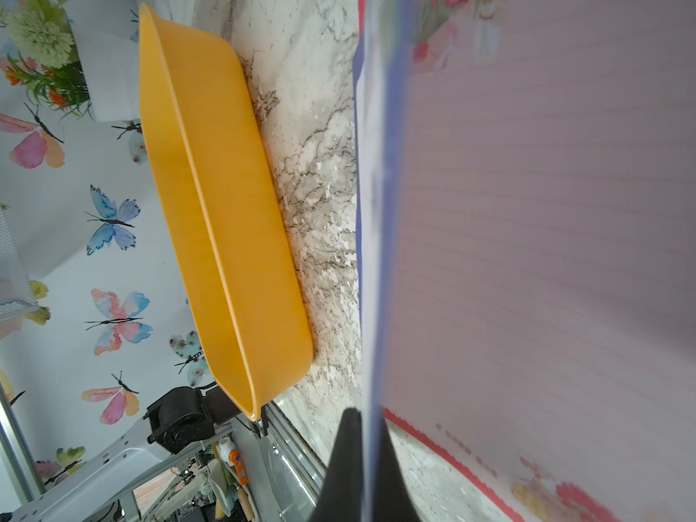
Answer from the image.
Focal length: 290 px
Let me know the depth of the surface at 674,130. No need to be exact. Answer in a sentence.
Along the camera's viewing axis, the surface at 674,130 is 8 cm out.
Let me know the depth of the surface at 559,202. No need to be exact. Answer in a sentence.
Along the camera's viewing axis, the surface at 559,202 is 10 cm out.
Let me know the depth of the surface at 463,108. No need to be exact. Answer in a sentence.
Along the camera's viewing axis, the surface at 463,108 is 12 cm out.
